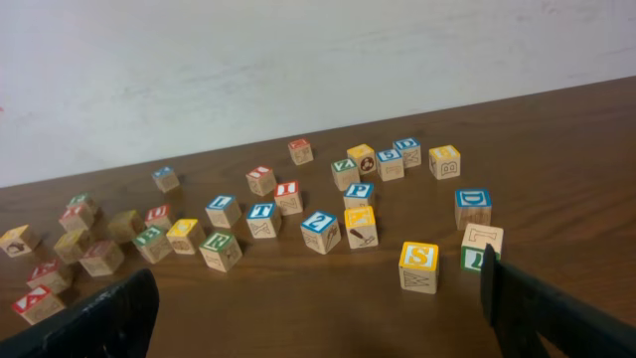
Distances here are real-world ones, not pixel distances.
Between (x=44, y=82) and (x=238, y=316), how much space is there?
24.51 inches

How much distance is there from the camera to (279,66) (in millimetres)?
570

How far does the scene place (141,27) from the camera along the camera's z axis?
548 mm

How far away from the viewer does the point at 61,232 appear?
1.655 ft

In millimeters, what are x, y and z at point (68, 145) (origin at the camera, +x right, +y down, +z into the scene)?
(-520, -68, 673)

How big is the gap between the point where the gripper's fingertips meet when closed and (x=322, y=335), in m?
0.20

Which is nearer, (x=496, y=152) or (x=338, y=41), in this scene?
(x=496, y=152)

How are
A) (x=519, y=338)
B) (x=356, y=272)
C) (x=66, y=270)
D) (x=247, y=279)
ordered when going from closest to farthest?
1. (x=519, y=338)
2. (x=356, y=272)
3. (x=247, y=279)
4. (x=66, y=270)

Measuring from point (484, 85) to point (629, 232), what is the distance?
0.35 meters

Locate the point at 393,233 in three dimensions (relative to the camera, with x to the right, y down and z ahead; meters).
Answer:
(0.085, 0.060, 0.349)

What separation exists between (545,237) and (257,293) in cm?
28.0

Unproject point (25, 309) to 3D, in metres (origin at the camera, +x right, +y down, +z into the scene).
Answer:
(-0.291, 0.133, 0.322)

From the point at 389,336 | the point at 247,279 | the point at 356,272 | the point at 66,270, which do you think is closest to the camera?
the point at 389,336

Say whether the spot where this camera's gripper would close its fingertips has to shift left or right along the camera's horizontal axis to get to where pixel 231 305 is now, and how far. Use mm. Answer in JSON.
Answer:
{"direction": "left", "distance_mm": 81}

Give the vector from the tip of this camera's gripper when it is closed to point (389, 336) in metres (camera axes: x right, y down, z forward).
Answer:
(0.059, 0.090, 0.158)

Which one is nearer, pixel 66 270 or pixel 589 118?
pixel 66 270

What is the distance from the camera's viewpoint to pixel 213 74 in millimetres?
582

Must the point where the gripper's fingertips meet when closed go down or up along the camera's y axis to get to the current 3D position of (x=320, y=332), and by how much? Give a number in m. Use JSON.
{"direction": "down", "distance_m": 0.095}

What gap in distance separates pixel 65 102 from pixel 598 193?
0.85m

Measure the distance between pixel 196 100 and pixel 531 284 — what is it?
62.4 cm

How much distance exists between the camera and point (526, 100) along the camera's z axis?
0.56m

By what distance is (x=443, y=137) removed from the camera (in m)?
0.51

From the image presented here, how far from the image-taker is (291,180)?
19.31 inches

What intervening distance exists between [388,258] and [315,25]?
1.314 feet

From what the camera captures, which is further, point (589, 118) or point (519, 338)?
point (589, 118)

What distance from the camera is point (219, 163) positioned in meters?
0.60

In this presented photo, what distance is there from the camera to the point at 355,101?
0.60 meters
